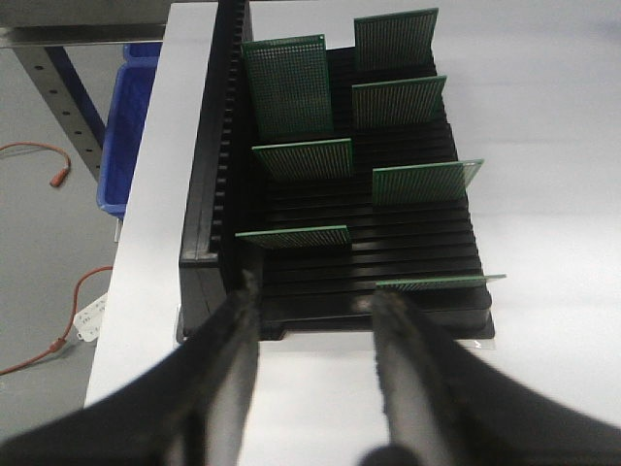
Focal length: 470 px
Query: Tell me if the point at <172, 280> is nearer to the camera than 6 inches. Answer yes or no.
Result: No
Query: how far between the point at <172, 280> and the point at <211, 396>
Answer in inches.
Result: The point at <172, 280> and the point at <211, 396> sit about 10.8 inches from each other.
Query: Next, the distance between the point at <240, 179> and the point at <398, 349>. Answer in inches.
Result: The distance separating the point at <240, 179> and the point at <398, 349> is roughly 8.6 inches.
